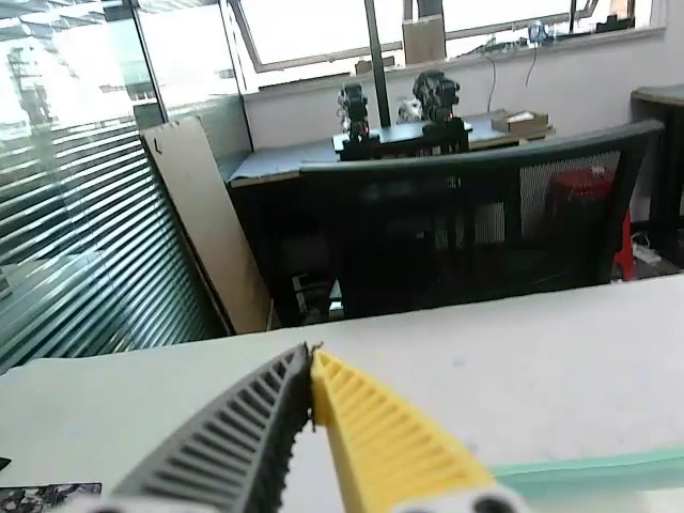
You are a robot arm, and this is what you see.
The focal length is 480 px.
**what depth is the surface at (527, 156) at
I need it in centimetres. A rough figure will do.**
It's about 59 centimetres away.

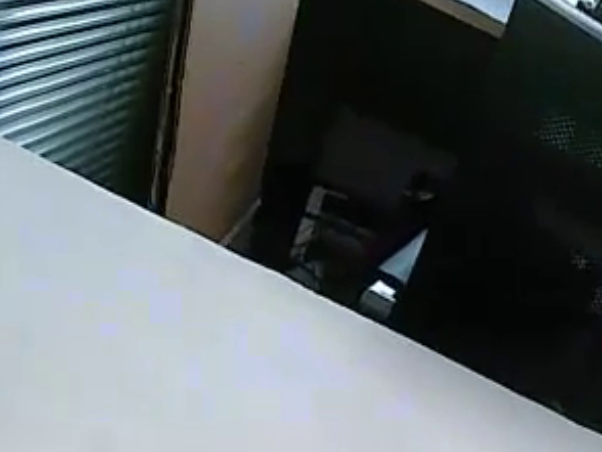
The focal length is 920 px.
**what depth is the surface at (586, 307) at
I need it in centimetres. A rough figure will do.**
It's about 62 centimetres away.

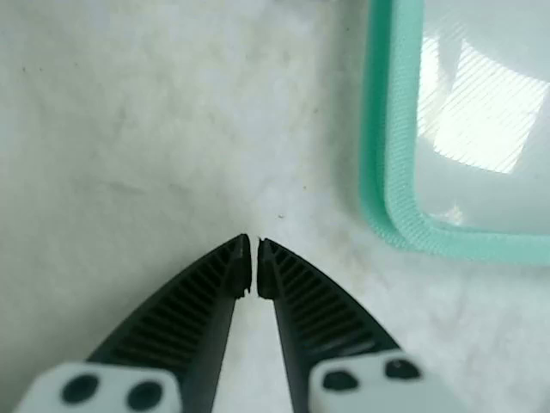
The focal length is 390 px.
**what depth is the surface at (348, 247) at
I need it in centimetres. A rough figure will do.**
It's about 16 centimetres away.

